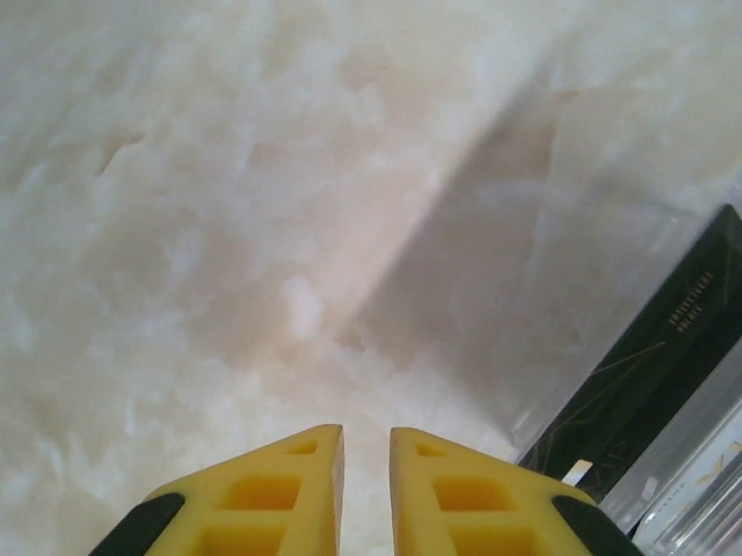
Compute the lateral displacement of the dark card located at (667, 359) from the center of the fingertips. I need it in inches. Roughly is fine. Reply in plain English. Centering the tool tip on the dark card located at (667, 359) calls for a sideways translation of 3 inches to the right.
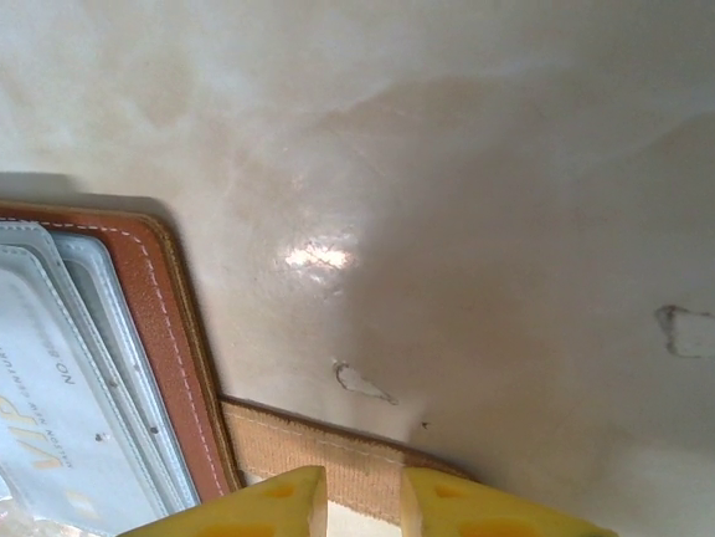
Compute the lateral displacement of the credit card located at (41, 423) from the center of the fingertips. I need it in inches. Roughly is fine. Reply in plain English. Centering the tool tip on the credit card located at (41, 423) calls for a sideways translation of 3 inches to the left.
